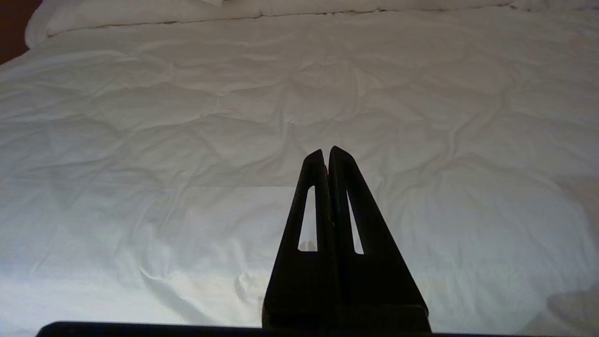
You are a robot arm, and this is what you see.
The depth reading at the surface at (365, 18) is 0.997 meters.
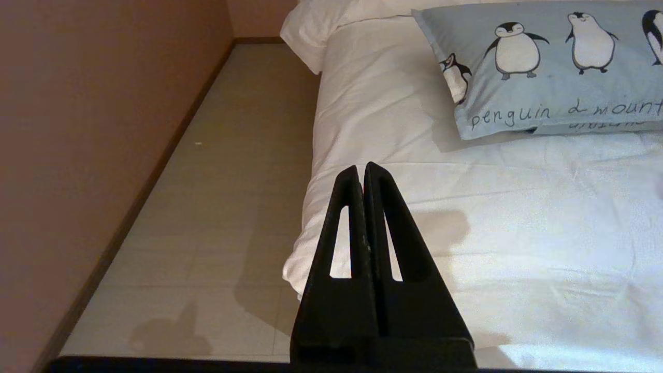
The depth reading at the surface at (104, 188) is 1.054 meters.
